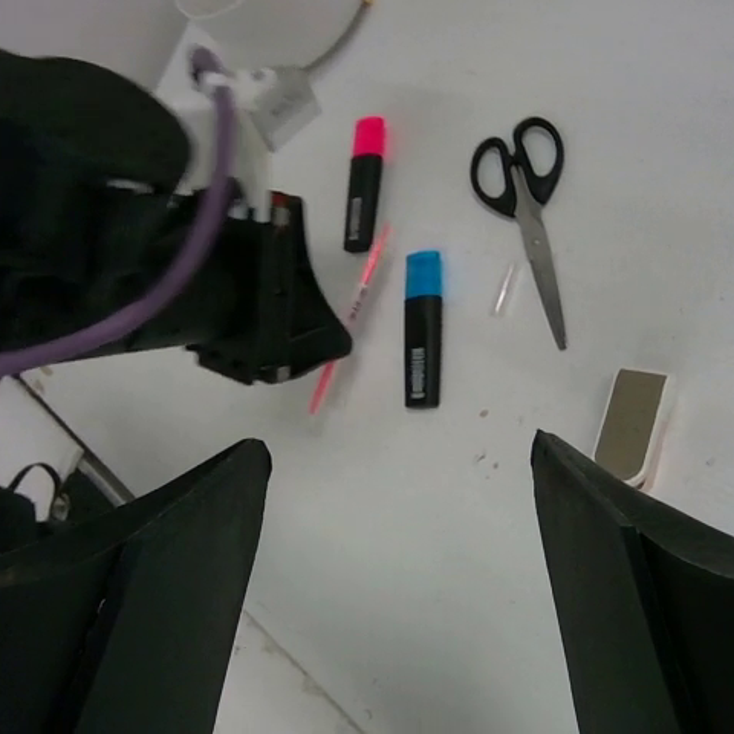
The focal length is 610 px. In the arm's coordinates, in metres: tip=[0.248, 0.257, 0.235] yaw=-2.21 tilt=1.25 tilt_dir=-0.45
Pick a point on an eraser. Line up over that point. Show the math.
Eraser: at (639, 405)
Where the gripper would land: (609, 516)
Offset right in the picture ≈ 0.029 m
Offset up in the picture ≈ 0.049 m
Picture right, in the arm's axes = (cos(yaw), sin(yaw)) = (cos(-2.21), sin(-2.21)) = (-0.597, -0.803)
Picture up, in the arm's axes = (-sin(yaw), cos(yaw)) = (0.803, -0.597)
Move = offset right * picture right + offset up * picture up = 0.029 * (-0.597, -0.803) + 0.049 * (0.803, -0.597) = (0.022, -0.053) m
New position = tip + move = (0.248, 0.257) + (0.022, -0.053) = (0.270, 0.204) m
Distance to move = sqrt(0.022^2 + (-0.053)^2) = 0.057 m
Lined up already (within 0.02 m)? 0.057 >= 0.02, so no
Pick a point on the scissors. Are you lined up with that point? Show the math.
Scissors: at (525, 194)
Where the gripper would land: (609, 516)
Offset right in the picture ≈ -0.028 m
Offset up in the picture ≈ 0.201 m
Picture right, in the arm's axes = (cos(yaw), sin(yaw)) = (cos(-2.21), sin(-2.21)) = (-0.597, -0.803)
Picture up, in the arm's axes = (-sin(yaw), cos(yaw)) = (0.803, -0.597)
Move = offset right * picture right + offset up * picture up = -0.028 * (-0.597, -0.803) + 0.201 * (0.803, -0.597) = (0.178, -0.098) m
New position = tip + move = (0.248, 0.257) + (0.178, -0.098) = (0.426, 0.159) m
Distance to move = sqrt(0.178^2 + (-0.098)^2) = 0.203 m
Lined up (within 0.02 m)? 0.203 >= 0.02, so no
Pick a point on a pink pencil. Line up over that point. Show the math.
Pink pencil: at (384, 233)
Where the gripper would land: (609, 516)
Offset right in the picture ≈ -0.138 m
Offset up in the picture ≈ 0.210 m
Picture right, in the arm's axes = (cos(yaw), sin(yaw)) = (cos(-2.21), sin(-2.21)) = (-0.597, -0.803)
Picture up, in the arm's axes = (-sin(yaw), cos(yaw)) = (0.803, -0.597)
Move = offset right * picture right + offset up * picture up = -0.138 * (-0.597, -0.803) + 0.210 * (0.803, -0.597) = (0.251, -0.015) m
New position = tip + move = (0.248, 0.257) + (0.251, -0.015) = (0.499, 0.242) m
Distance to move = sqrt(0.251^2 + (-0.015)^2) = 0.251 m
Lined up already (within 0.02 m)? 0.251 >= 0.02, so no
